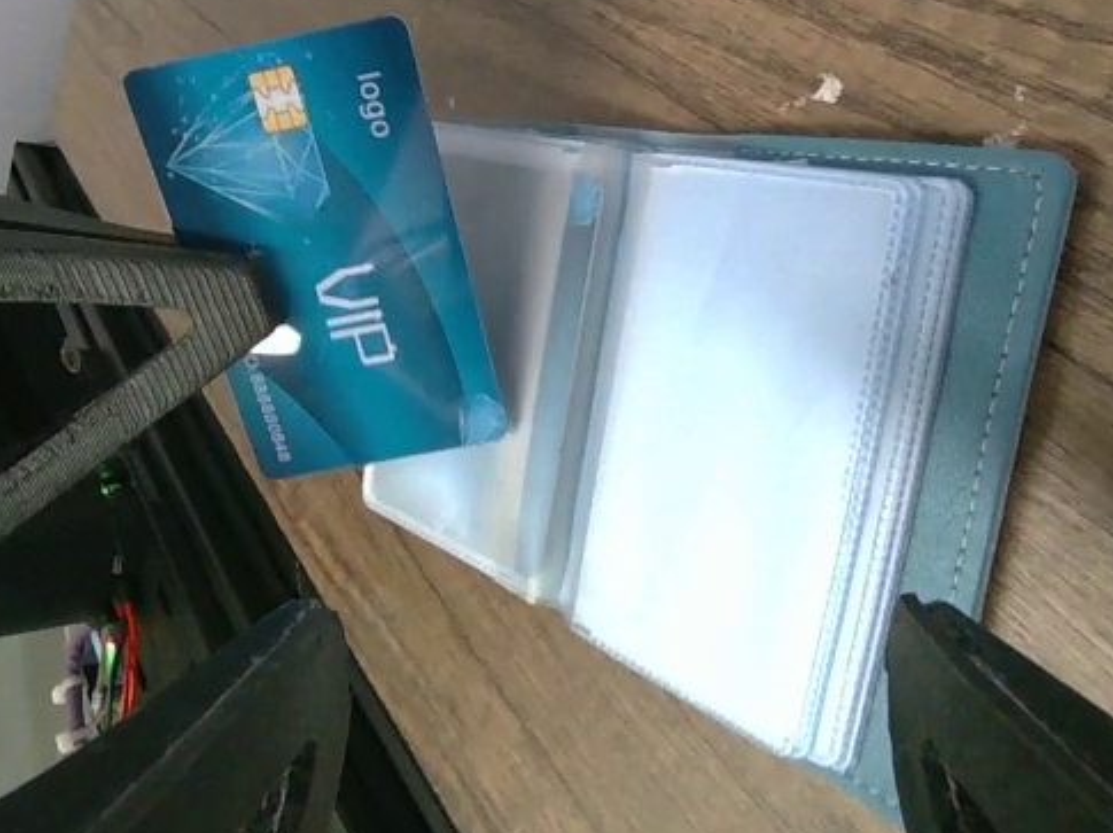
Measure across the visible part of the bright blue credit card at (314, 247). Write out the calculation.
Physical span ~ 8.3 cm
Edges: (262, 43), (369, 459)
Span in pixels = sqrt((369 - 262)**2 + (459 - 43)**2) = 430 px
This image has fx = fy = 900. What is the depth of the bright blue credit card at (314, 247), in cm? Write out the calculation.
Distance = focal length * physical span / span in pixels = 900 * 8.3 / 430 = 17.4 cm
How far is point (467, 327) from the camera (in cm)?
17.5
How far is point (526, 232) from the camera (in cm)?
18.7
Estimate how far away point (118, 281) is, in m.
0.164
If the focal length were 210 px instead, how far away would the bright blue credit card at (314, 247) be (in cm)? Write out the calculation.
Distance = focal length * physical span / span in pixels = 210 * 8.3 / 430 = 4.1 cm
